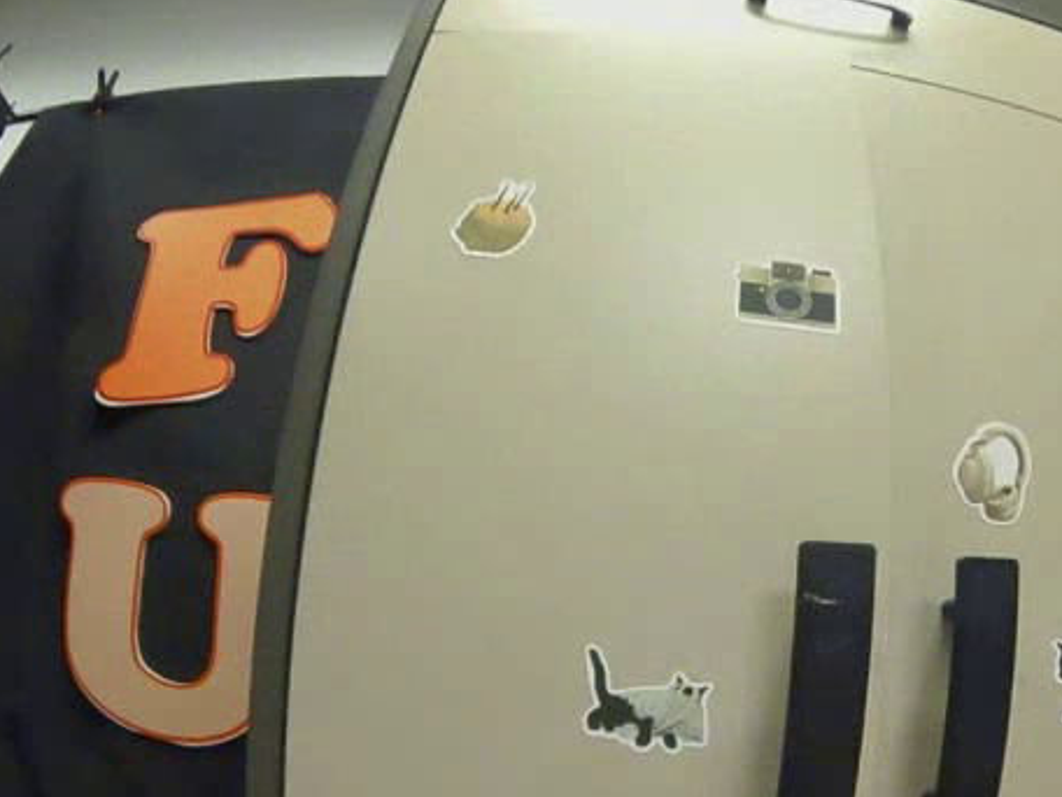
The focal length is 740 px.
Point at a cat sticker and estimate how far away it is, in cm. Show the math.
Pixel: (648, 714)
Endpoints: (592, 691), (707, 724)
Size in the image = √((707 - 592)² + (724 - 691)²) = 120 px
True size ≈ 4.8 cm
Depth = focal length × true size / size in the image = 740 × 4.8 / 120 = 29.6 cm
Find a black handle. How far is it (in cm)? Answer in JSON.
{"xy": [979, 616], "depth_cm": 25.2}
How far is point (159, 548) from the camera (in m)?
0.701
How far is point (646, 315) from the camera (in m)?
0.320
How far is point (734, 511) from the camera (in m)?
0.300
